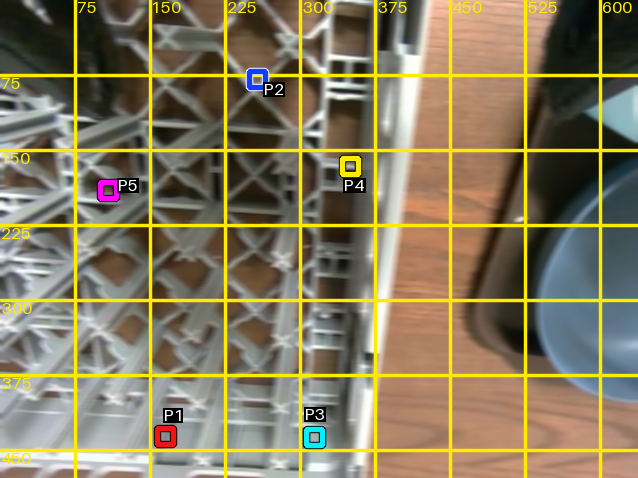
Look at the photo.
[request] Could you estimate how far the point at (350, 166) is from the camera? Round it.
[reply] 29 centimeters.
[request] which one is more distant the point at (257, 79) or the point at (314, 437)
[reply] That would be the point at (314, 437).
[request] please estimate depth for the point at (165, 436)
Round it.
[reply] About 37 centimeters.
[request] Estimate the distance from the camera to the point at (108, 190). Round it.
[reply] I'd say 30 centimeters.
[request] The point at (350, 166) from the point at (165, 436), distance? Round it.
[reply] About 28 centimeters.
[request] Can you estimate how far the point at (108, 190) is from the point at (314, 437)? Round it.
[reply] approx 26 centimeters
